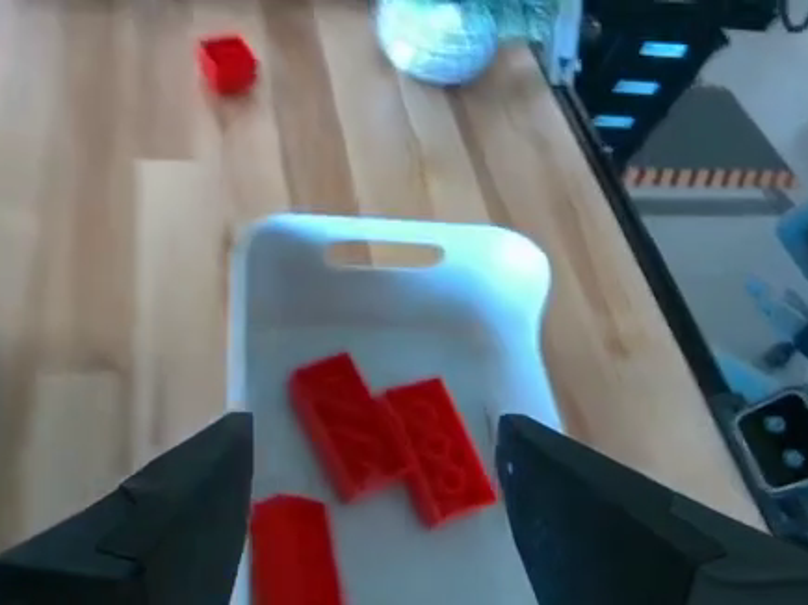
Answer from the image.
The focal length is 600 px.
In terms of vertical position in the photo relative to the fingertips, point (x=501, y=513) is further down.
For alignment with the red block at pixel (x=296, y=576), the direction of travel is left.
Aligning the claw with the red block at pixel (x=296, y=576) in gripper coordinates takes 0.9 in left and 4.3 in down.
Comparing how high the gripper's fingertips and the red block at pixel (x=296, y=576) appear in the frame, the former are higher.
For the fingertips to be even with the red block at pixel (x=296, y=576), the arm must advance 3.5 in.
